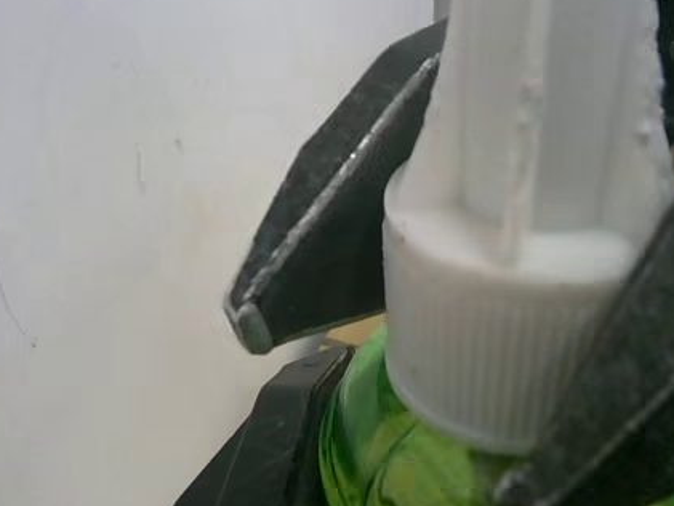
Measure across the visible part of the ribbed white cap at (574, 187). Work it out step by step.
True span: about 2.3 cm
Endpoints: (419, 144), (662, 212)
Span in the image = sqrt((662 - 419)^2 + (212 - 144)^2) = 252 px
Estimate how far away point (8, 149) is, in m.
0.238
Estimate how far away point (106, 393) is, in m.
0.291
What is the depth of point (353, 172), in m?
0.061
